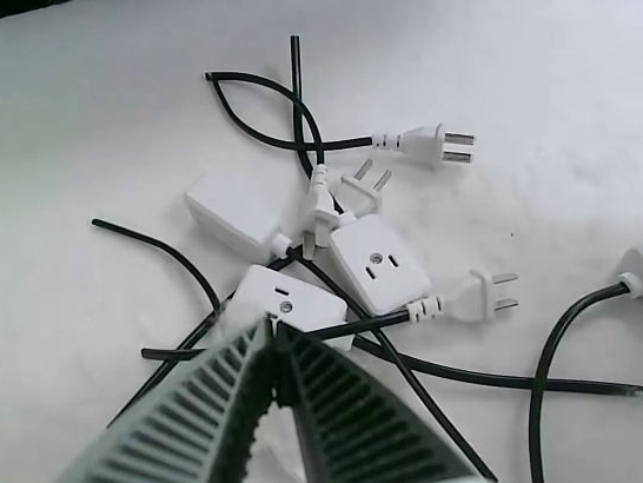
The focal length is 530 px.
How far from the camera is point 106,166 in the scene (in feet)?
0.87

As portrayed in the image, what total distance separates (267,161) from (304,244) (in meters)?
0.05

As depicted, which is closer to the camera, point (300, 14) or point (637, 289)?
point (637, 289)

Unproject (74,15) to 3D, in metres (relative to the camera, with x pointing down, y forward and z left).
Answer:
(-0.132, 0.305, 0.144)

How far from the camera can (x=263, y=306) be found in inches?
8.58

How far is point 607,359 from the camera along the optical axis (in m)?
0.22

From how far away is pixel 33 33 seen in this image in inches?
11.86

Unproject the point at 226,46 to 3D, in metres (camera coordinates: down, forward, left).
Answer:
(-0.107, 0.292, 0.052)

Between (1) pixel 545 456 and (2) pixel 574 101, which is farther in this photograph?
(2) pixel 574 101

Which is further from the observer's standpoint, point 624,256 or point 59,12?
point 59,12

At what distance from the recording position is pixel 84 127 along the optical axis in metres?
0.27

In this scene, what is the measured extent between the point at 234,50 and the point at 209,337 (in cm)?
15.9

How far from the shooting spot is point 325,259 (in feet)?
0.78

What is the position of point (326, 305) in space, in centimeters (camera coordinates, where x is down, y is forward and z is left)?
(2.6, 22.0, -0.2)

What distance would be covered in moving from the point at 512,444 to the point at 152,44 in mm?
265

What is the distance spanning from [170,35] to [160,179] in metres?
0.09

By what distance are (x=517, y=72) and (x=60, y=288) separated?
0.25 m

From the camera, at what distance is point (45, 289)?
0.789 ft

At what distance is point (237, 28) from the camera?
297 millimetres

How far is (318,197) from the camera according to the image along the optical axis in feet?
0.75

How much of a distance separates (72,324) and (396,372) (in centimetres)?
14.2
